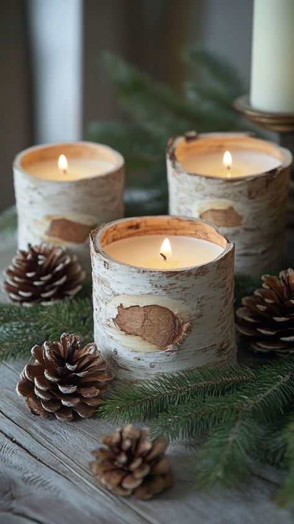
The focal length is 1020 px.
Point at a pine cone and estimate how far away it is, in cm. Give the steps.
Position in the image: (64, 379)
Opposite edges: (20, 395), (105, 363)
Apparent span = sqrt((105 - 20)^2 + (395 - 363)^2) = 91 px
True span ≈ 5.3 cm
Depth = focal length * true span / apparent span = 1020 * 5.3 / 91 = 59.4 cm
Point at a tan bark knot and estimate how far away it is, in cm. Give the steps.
Position in the image: (152, 324)
Opposite edges: (116, 315), (186, 333)
Apparent span = sqrt((186 - 116)^2 + (333 - 315)^2) = 72 px
True span ≈ 4.1 cm
Depth = focal length * true span / apparent span = 1020 * 4.1 / 72 = 58.1 cm
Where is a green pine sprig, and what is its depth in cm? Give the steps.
Position in the image: (171, 392)
Opposite edges: (99, 413), (250, 371)
Apparent span = sqrt((250 - 99)^2 + (413 - 371)^2) = 157 px
True span ≈ 9.0 cm
Depth = focal length * true span / apparent span = 1020 * 9.0 / 157 = 58.5 cm
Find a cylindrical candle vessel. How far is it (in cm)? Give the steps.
Position in the image: (162, 302)
Opposite edges: (134, 218), (183, 368)
Apparent span = sqrt((183 - 134)^2 + (368 - 218)^2) = 158 px
True span ≈ 9.1 cm
Depth = focal length * true span / apparent span = 1020 * 9.1 / 158 = 58.7 cm
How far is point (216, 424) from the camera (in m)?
0.565
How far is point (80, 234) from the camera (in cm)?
71.7
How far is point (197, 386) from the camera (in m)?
0.582
